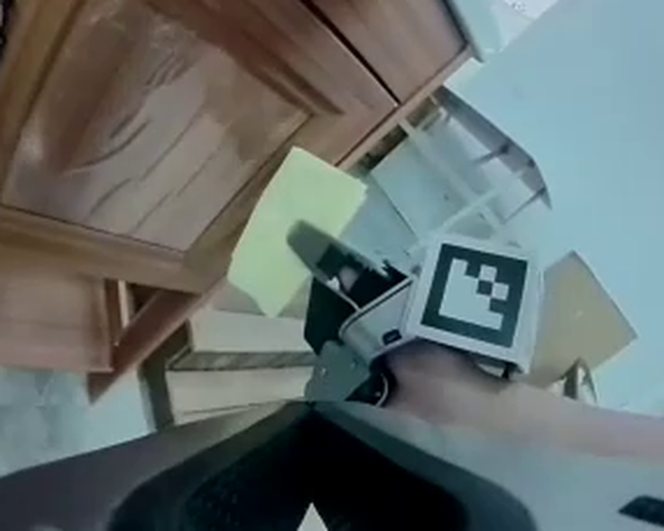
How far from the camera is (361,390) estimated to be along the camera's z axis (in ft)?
0.743

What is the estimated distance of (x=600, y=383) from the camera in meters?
1.578

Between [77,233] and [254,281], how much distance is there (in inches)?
6.00

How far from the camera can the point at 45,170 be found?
0.601ft

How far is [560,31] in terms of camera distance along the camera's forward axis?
199.2 cm

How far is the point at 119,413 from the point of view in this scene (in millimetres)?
548

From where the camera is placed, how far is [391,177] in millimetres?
2376

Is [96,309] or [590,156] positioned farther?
[590,156]

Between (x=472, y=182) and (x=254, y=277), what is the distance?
1983 millimetres

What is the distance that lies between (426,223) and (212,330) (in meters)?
1.777

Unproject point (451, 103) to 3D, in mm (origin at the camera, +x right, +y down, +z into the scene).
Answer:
(744, -978, 1968)

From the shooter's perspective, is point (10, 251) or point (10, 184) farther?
point (10, 251)

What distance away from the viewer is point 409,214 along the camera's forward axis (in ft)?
7.358

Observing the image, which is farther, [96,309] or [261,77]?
[96,309]

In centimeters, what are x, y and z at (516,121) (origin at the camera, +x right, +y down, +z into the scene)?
(126.9, -95.1, 214.2)

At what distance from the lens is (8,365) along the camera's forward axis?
35.7cm

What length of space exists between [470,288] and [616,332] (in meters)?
2.003

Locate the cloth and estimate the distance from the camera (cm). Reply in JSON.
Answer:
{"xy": [289, 233], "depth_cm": 28.9}
